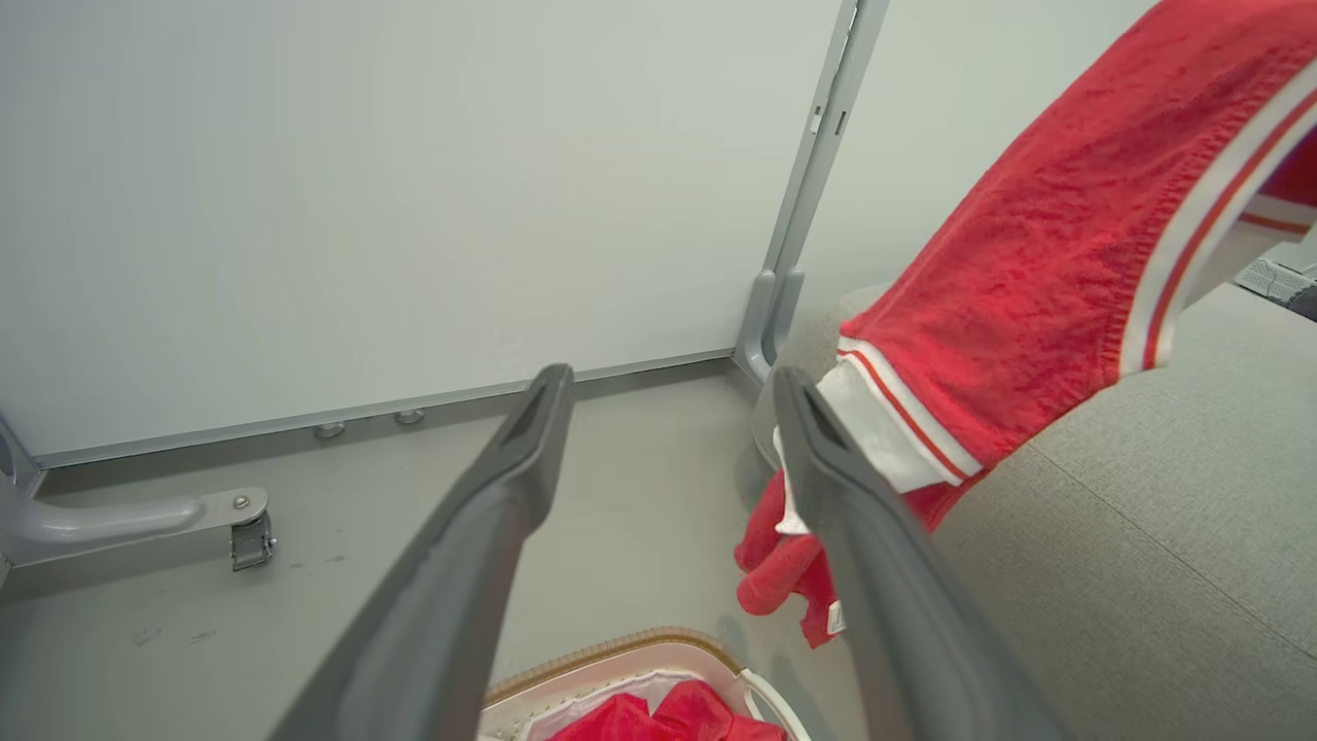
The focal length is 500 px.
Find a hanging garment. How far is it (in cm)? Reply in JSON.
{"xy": [1048, 288], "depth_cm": 19.0}
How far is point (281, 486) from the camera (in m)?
0.605
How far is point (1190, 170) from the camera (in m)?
0.158
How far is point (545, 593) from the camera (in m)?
0.559
